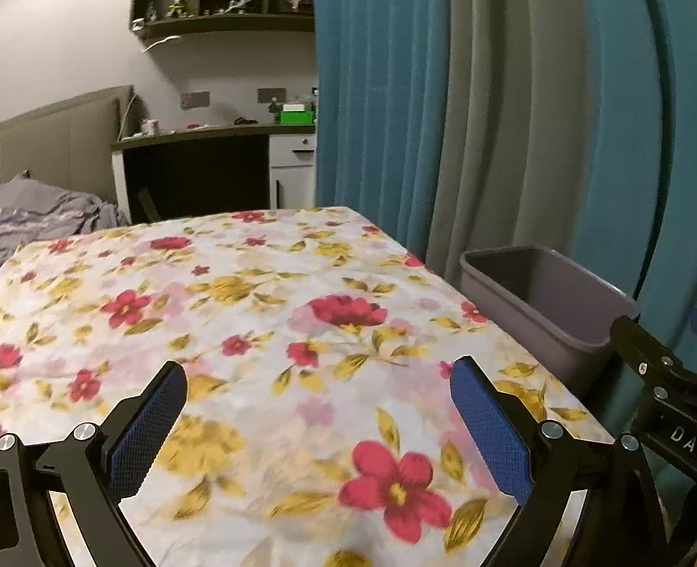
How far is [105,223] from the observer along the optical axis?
104.2 cm

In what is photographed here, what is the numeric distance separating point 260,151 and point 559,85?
123.4 centimetres

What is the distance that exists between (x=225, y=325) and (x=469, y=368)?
0.892ft

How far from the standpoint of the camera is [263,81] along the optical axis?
1.58 metres

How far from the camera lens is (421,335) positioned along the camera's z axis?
330 mm

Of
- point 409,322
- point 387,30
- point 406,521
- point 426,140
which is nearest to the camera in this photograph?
point 406,521

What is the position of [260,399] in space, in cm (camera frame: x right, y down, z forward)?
(-6.8, 9.2, 23.9)

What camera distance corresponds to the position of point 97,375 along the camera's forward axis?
0.736ft

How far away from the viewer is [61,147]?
41.43 inches

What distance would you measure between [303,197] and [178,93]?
99.6 centimetres

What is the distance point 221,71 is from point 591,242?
6.209 feet

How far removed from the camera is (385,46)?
70.1 centimetres

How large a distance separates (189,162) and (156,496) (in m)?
1.55

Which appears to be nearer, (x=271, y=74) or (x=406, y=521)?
(x=406, y=521)

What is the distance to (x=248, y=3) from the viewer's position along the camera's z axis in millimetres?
1160

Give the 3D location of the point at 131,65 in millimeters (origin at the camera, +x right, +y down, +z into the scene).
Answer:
(-1176, -1219, 1195)

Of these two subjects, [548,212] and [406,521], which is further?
[548,212]

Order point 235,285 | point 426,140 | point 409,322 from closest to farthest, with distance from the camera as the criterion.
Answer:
point 409,322 < point 235,285 < point 426,140

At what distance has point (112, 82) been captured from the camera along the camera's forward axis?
3.903 feet

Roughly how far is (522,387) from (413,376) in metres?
0.11

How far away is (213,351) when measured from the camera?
0.28 meters

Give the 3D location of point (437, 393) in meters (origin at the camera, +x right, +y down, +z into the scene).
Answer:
(0.077, 0.093, 0.259)

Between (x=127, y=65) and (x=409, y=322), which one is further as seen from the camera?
(x=127, y=65)
